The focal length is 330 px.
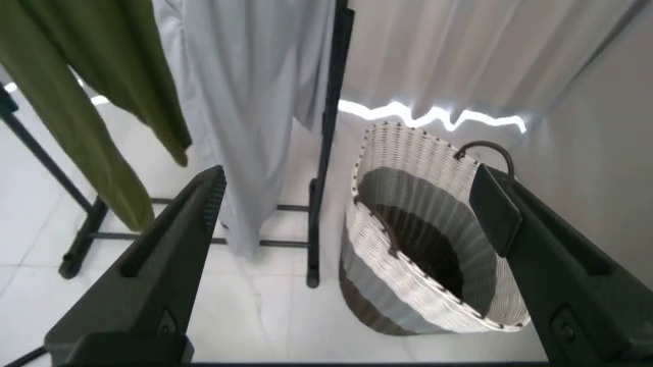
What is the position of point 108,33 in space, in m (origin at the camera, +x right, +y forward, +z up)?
(-0.333, 0.503, 0.230)

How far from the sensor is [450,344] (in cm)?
97.3

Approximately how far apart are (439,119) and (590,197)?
0.69 metres

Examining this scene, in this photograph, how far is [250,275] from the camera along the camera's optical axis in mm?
1028

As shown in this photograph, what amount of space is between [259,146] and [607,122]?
117.0 centimetres

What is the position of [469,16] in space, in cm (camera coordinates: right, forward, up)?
(53.3, 118.8, 60.3)

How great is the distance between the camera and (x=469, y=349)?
97.1cm

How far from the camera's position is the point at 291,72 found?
0.63 m

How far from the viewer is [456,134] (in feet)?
5.15

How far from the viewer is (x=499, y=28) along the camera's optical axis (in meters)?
1.22

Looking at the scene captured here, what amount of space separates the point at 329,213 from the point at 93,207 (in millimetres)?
784

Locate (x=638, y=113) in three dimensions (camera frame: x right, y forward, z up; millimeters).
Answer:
(975, 1001, 211)

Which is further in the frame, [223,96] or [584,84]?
[584,84]

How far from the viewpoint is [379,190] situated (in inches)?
39.25

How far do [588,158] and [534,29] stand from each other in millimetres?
516

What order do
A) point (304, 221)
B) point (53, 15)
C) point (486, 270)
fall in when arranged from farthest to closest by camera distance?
1. point (304, 221)
2. point (486, 270)
3. point (53, 15)

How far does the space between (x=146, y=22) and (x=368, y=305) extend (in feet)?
2.62

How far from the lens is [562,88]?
131.7 cm

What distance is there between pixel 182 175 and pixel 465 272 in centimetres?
101.2

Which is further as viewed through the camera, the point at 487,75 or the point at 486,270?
the point at 487,75

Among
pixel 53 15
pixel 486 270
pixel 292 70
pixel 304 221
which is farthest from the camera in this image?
pixel 304 221

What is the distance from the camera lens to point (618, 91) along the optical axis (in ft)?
3.51
